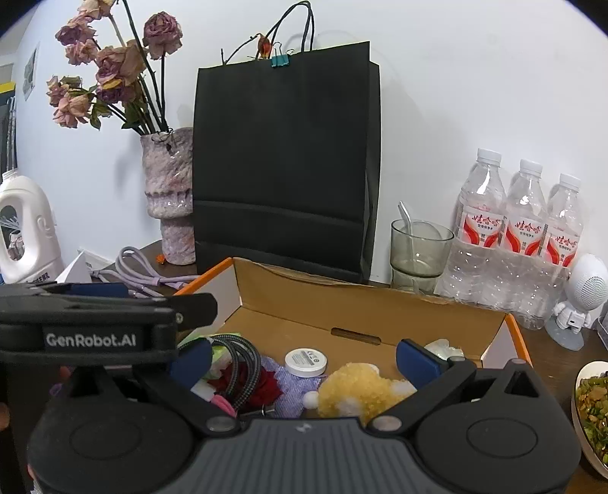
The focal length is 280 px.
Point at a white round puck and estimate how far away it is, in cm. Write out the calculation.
Pixel: (306, 362)
Endpoints: (284, 363), (327, 363)
Span in the image = 327 − 284 = 43 px
True span ≈ 4.1 cm
Depth = focal length × true span / span in the image = 280 × 4.1 / 43 = 26.7 cm
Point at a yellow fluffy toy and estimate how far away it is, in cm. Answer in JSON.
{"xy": [357, 391], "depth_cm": 18.7}
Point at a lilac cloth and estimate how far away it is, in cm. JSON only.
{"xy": [293, 384], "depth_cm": 23.7}
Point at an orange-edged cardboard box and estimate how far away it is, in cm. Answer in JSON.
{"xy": [342, 304], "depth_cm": 30.7}
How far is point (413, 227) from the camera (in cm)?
38.2
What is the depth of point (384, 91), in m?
0.323
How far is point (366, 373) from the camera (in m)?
0.203
